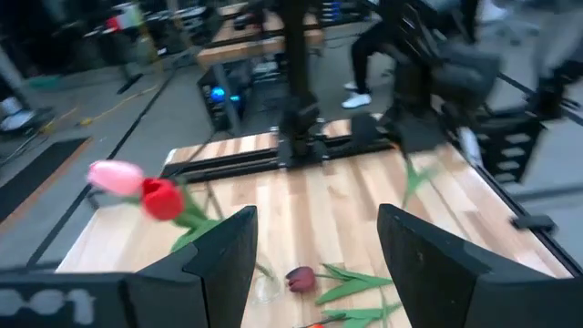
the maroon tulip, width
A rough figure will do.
About 0.05 m.

